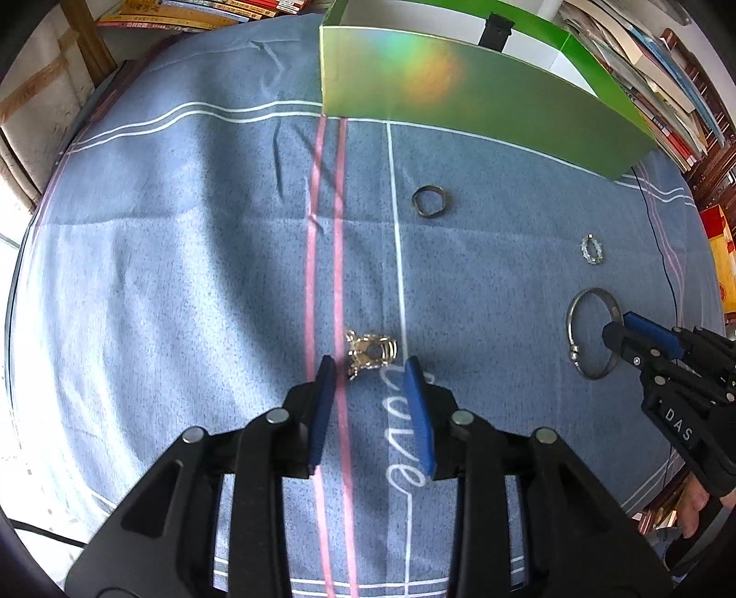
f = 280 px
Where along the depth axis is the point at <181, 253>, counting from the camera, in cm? roughly 13.8 centimeters
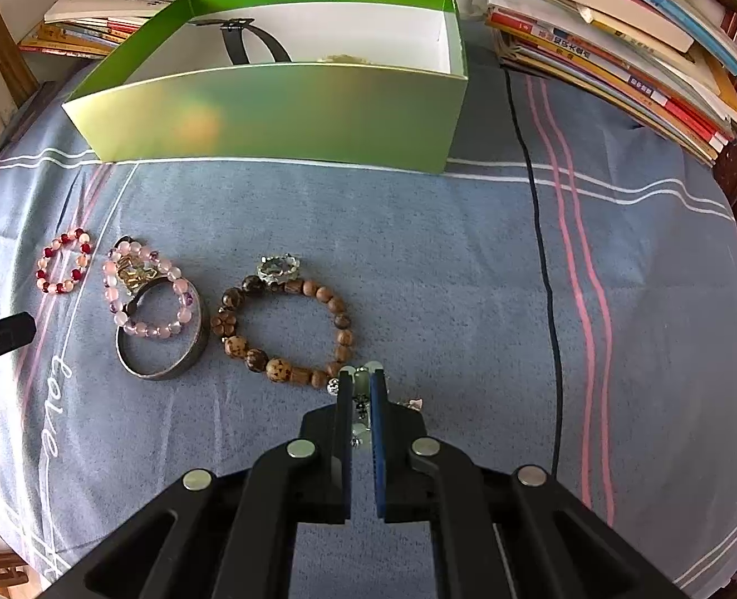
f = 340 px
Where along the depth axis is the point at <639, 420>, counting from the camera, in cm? roughly 14.4 centimeters
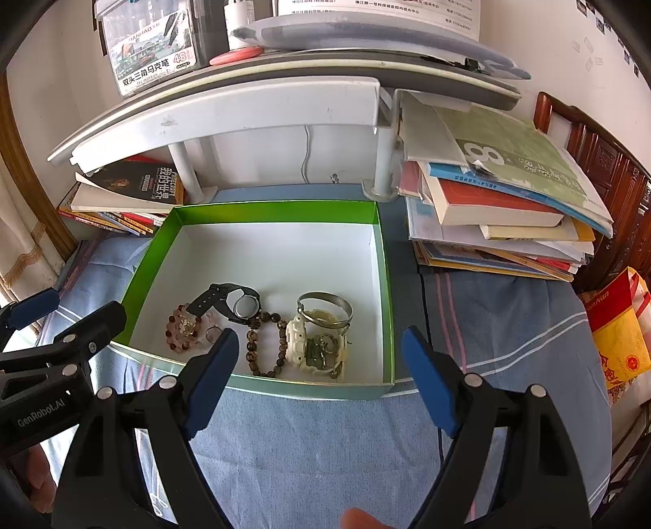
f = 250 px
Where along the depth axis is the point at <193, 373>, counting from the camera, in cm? roughly 7.3 centimeters
